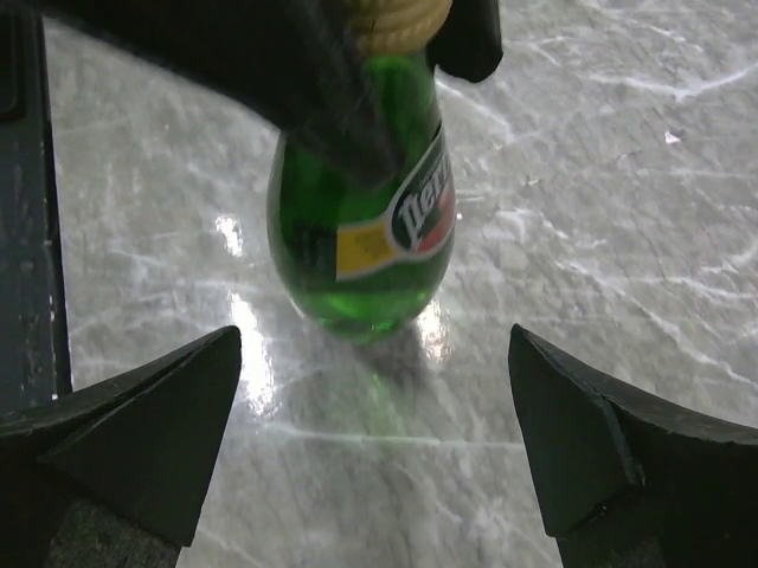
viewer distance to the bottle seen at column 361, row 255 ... 4.9 inches
